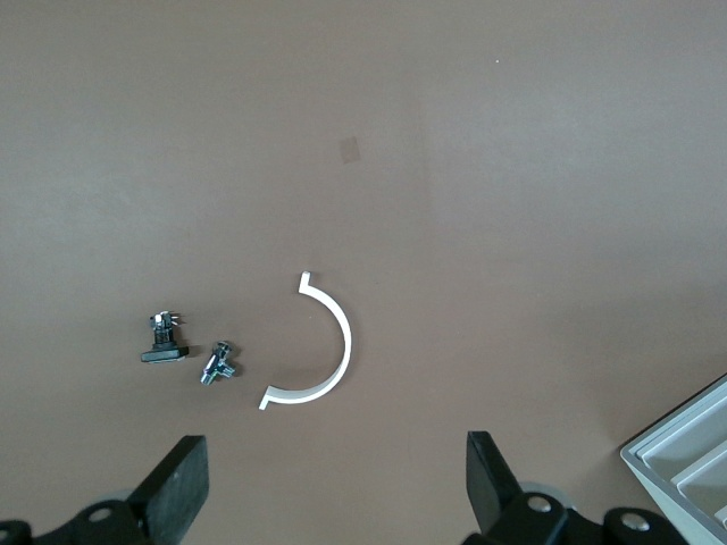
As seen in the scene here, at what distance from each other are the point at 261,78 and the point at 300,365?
14.65 inches

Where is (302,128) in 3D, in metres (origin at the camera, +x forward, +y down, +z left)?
(0.553, -0.187, 0.081)

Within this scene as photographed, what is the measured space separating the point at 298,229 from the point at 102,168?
260mm

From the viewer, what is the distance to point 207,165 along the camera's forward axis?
559 millimetres

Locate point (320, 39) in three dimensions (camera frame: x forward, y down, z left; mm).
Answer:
(538, -293, 57)

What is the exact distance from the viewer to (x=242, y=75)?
1.781 feet

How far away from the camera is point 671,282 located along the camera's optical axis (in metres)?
0.588

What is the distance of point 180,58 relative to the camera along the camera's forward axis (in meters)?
0.539

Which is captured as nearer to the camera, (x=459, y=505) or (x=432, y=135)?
(x=432, y=135)

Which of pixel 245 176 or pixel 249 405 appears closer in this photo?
pixel 245 176

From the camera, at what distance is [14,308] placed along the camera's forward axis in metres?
0.582

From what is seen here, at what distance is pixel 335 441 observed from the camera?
0.616 metres

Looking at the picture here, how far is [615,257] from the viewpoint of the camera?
582mm

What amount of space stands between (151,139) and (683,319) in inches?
29.25

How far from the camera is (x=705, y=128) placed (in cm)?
55.9

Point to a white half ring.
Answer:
(347, 343)

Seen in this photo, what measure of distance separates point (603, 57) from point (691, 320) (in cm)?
36.9
